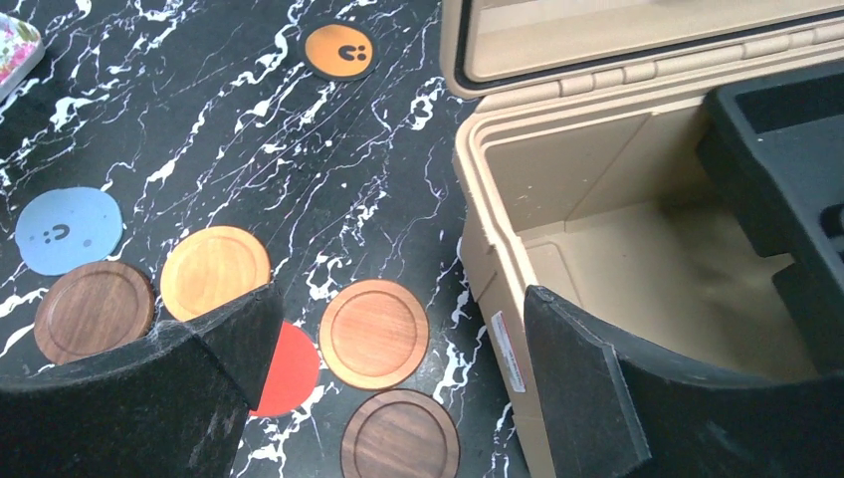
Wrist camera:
The tan case at (602, 223) and the grey-blue coaster at (69, 231): which one is closer to the gripper's fingertips?
Answer:
the tan case
Which lateral direction should the orange coaster at (218, 261) be displaced in so that it is horizontally centred in the frame, the camera remaining stationary?
Answer:
right
With a forward move of 0.29 m, do the fingertips end up beyond where they'd be level with the orange coaster at (218, 261)? True or false?
Answer:
true
